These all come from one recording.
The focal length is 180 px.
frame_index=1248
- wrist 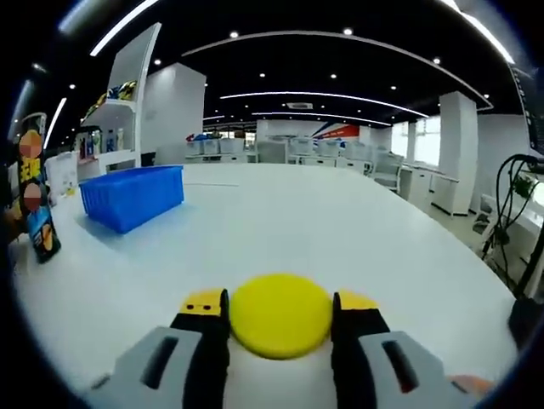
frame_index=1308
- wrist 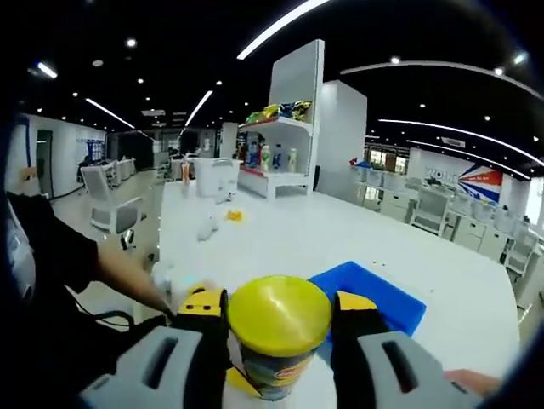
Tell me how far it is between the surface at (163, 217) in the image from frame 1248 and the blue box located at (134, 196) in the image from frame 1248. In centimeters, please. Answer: 6.6 centimeters
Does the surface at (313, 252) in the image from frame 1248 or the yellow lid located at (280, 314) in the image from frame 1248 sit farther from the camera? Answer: the surface at (313, 252) in the image from frame 1248
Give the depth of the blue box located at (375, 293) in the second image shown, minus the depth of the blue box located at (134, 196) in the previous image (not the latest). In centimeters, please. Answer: 13.5 centimeters
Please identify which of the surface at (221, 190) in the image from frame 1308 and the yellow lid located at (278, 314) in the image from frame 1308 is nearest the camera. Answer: the yellow lid located at (278, 314) in the image from frame 1308
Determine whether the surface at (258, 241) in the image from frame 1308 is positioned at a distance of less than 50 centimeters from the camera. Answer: no
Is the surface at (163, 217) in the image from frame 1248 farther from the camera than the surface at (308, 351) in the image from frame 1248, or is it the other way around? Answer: the surface at (163, 217) in the image from frame 1248
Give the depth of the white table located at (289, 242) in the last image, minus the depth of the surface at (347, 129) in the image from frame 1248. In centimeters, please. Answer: -470.8 centimeters
